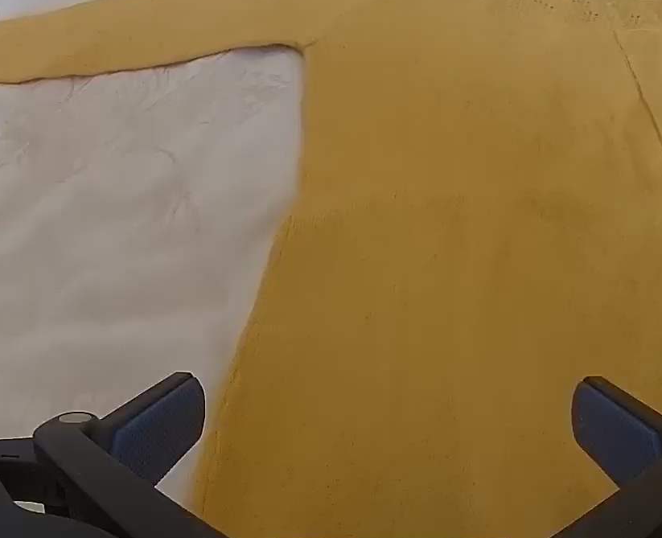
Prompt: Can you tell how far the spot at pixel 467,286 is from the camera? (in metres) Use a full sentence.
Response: The spot at pixel 467,286 lies at roughly 0.236 m from the camera.

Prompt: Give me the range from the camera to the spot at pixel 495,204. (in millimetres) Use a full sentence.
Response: The spot at pixel 495,204 lies at roughly 258 mm from the camera.

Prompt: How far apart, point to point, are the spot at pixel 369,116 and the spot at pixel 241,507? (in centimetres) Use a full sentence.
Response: The real-world distance between the spot at pixel 369,116 and the spot at pixel 241,507 is approximately 19.8 cm.

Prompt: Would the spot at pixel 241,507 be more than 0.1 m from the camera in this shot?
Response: Yes

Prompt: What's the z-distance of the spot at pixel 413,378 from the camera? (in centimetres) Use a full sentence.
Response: The spot at pixel 413,378 lies at roughly 21.8 cm from the camera.

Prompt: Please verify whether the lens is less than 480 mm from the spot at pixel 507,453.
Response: Yes

